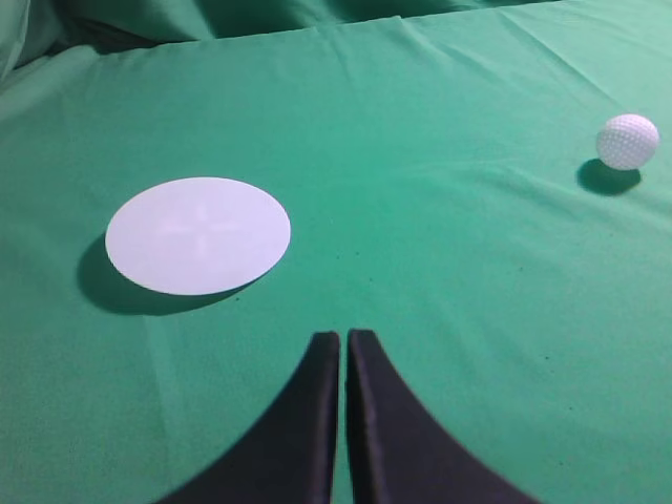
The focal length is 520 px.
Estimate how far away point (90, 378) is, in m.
0.271
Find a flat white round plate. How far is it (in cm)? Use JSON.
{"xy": [198, 235], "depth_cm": 34.4}
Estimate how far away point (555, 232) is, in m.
0.339
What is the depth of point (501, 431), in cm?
23.7
